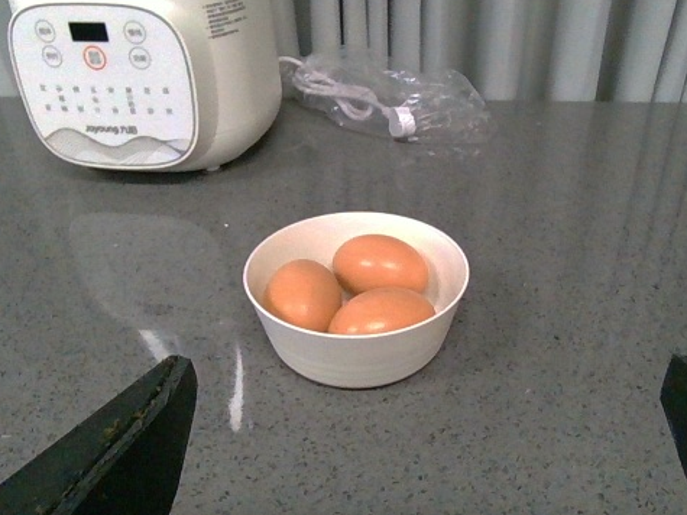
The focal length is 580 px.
Prompt: How big is the depth gap between the surface at (342,122) and the surface at (323,356)? Tell me briefly.
Response: The gap is 14.5 inches.

Prompt: Would you say the surface at (405,237) or the surface at (25,246) is farther from the camera? Tell me briefly.
Response: the surface at (25,246)

Prompt: What depth does the camera see the surface at (577,317) at? Tell me briefly.
Response: Approximately 13.2 inches.

Prompt: How much is the distance from the surface at (405,237) to the surface at (342,122)? Tell me briefly.
Response: About 13.1 inches, straight-line.

Prompt: What is the distance between the camera and the surface at (473,373)? Tell me briefly.
Response: Roughly 11.8 inches.

Prompt: What distance separates the surface at (548,146) from the camera? Tell me briefly.
Response: That's 22.6 inches.

